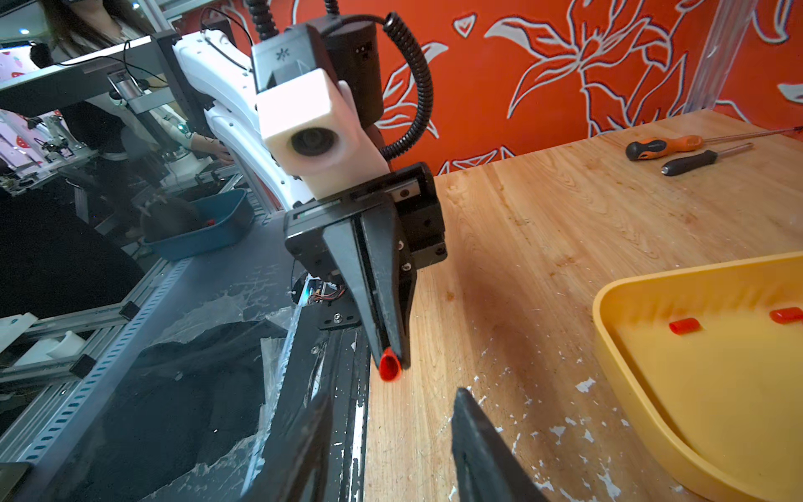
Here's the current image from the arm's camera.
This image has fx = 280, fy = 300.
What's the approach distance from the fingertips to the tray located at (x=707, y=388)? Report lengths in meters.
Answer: Still 0.115 meters.
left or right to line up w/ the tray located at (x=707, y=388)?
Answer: For the tray located at (x=707, y=388), it's right.
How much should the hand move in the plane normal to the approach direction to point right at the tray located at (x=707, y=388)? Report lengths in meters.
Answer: Move 0.286 meters to the right and 0.136 meters down.
